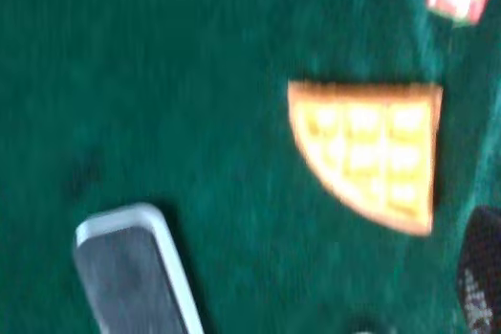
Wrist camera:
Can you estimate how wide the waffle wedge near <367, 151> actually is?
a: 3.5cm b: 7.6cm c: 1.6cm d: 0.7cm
b
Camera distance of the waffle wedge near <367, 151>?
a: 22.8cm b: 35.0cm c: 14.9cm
b
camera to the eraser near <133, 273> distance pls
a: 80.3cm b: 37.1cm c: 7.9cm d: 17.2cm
b
